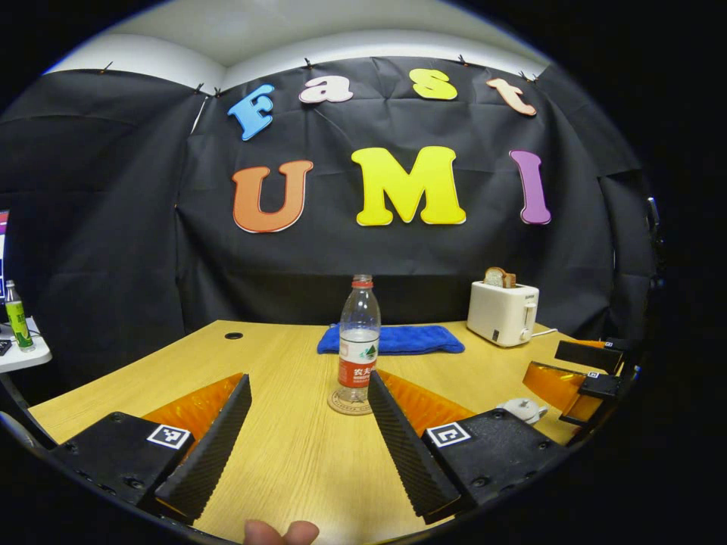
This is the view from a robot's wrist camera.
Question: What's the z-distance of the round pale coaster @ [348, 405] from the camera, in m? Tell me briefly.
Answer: The camera sees the round pale coaster @ [348, 405] at a depth of 0.291 metres.

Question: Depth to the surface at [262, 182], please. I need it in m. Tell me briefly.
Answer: The estimated depth of the surface at [262, 182] from the camera is 0.697 metres.

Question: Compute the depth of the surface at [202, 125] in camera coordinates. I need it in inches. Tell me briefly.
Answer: The distance between the lens and the surface at [202, 125] is 27.2 inches.

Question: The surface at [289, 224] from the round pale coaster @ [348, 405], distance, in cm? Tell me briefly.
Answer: The estimated distance from the round pale coaster @ [348, 405] to the surface at [289, 224] is 58.1 centimetres.

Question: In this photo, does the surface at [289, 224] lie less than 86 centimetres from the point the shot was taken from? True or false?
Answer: true

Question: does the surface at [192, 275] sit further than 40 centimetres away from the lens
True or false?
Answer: true

